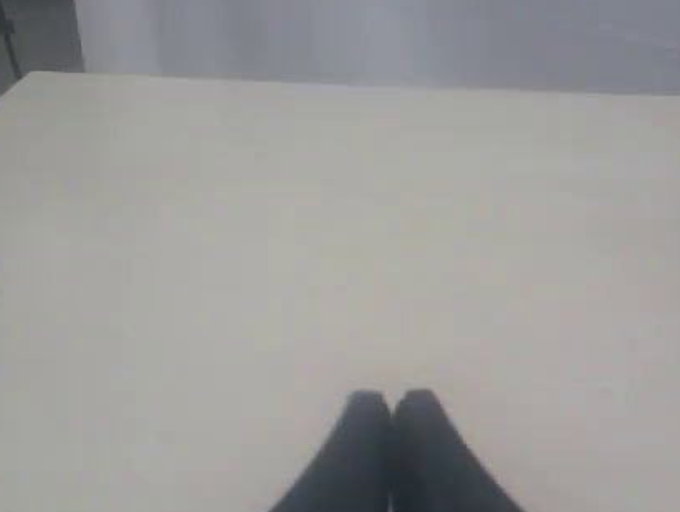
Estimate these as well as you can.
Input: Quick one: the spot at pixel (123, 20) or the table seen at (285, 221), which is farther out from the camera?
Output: the spot at pixel (123, 20)
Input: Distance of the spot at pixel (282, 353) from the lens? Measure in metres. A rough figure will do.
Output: 0.41m
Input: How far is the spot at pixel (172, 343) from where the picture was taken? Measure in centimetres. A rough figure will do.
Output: 42cm
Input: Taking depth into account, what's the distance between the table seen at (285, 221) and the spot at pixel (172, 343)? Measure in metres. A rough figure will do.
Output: 0.12m
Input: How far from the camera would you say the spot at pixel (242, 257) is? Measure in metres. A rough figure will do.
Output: 0.48m
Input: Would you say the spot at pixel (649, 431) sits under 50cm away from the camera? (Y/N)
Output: Y
